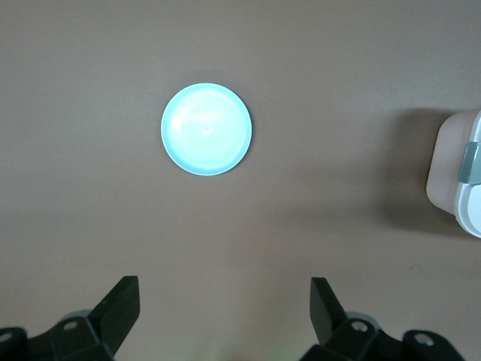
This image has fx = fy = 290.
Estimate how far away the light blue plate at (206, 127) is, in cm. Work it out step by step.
Physical size ≈ 18.5 cm
Opposite edges: (206, 83), (206, 175)
Size in the image = 175 - 83 = 92 px
Depth = focal length · physical size / size in the image = 290 · 18.5 / 92 = 58.3 cm
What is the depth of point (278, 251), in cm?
64.9
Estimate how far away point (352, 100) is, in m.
0.589
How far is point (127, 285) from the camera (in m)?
0.138
